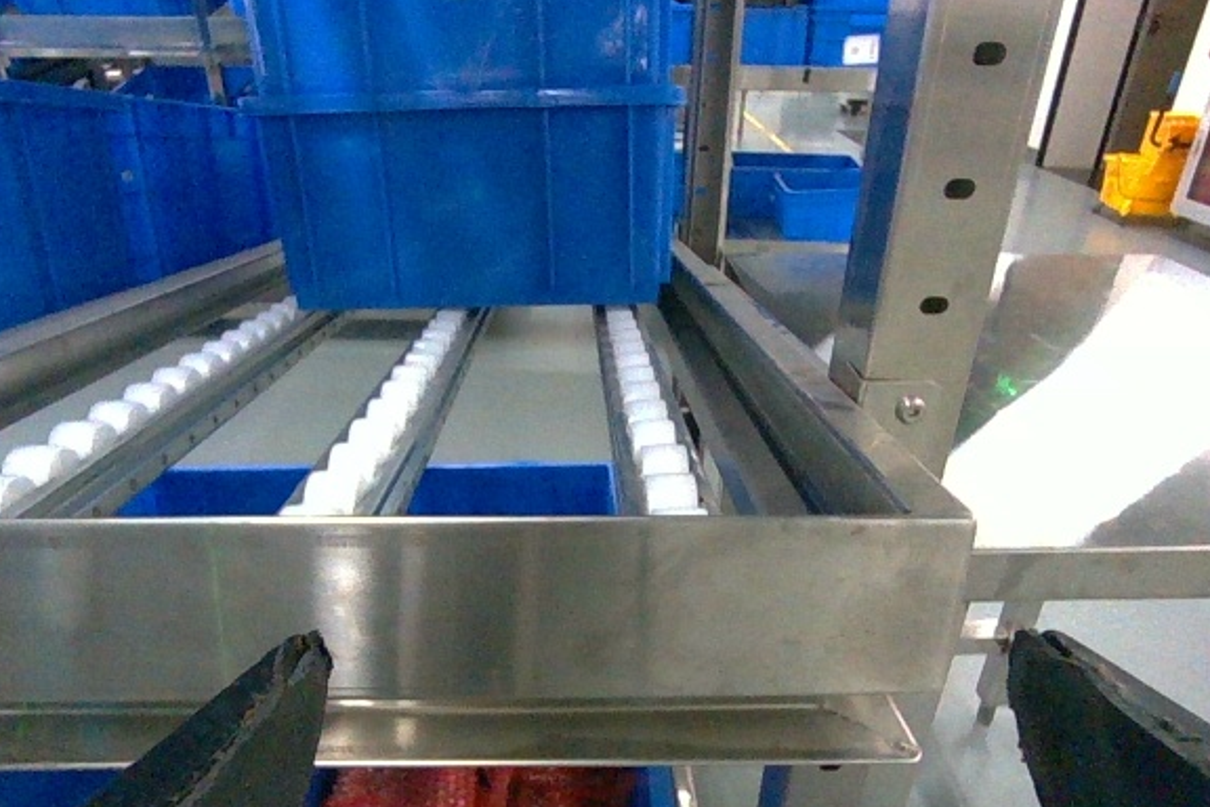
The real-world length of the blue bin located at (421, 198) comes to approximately 319 millimeters.
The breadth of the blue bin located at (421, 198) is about 163 millimeters.
